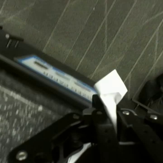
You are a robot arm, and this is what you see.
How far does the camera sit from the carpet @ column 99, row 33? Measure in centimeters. 100.3 cm
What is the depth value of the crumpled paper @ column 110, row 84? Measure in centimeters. 15.1 cm
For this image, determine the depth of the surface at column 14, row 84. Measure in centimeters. 17.0 cm
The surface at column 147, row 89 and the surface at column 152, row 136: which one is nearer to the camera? the surface at column 152, row 136
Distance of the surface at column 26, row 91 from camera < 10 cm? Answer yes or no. no
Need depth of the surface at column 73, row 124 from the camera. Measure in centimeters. 11.0 cm
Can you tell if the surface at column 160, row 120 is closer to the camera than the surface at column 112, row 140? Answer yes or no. no
